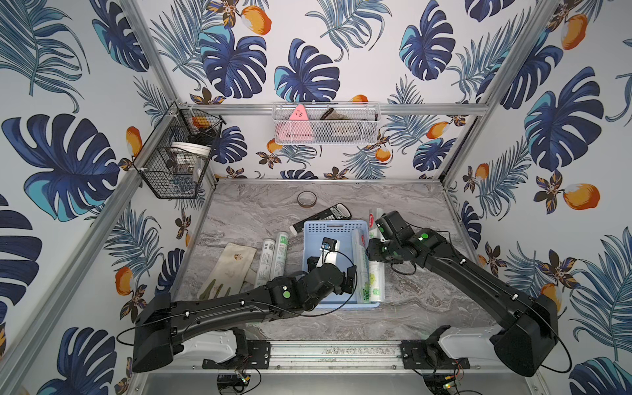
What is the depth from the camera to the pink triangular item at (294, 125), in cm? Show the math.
Opposite edges: (294, 108), (294, 142)
Real size: about 12.2 cm
Size in the image = 142 - 108 = 34 px
Focal length: about 250 px
Depth = focal length * real size / size in the image = 250 * 12.2 / 34 = 89.7 cm
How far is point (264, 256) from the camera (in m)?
0.93
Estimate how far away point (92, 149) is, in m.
0.60
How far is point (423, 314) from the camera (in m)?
0.84
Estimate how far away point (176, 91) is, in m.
0.91
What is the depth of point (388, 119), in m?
1.02
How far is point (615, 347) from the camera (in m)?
0.54
